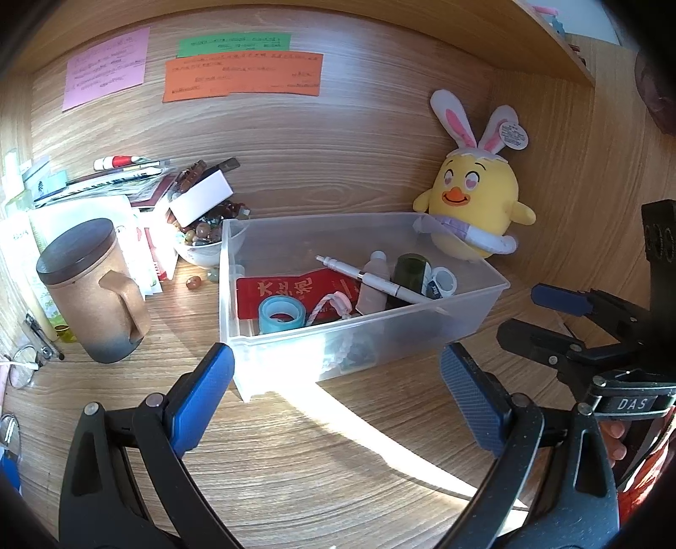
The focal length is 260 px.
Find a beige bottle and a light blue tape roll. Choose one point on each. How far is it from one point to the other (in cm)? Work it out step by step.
Beige bottle: pixel (372, 300), depth ≈ 23.7 cm
Light blue tape roll: pixel (275, 303), depth ≈ 21.6 cm
Difference across the image ≈ 8.4 cm
Depth difference = 23.7 - 21.6 = 2.1 cm
Total distance = sqrt(difference across the image^2 + depth difference^2) = sqrt(8.4^2 + 2.1^2) = 8.7 cm
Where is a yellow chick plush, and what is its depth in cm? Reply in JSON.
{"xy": [472, 197], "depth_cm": 31.7}
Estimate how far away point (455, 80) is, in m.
0.316
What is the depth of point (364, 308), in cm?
22.0
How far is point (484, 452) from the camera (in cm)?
15.1
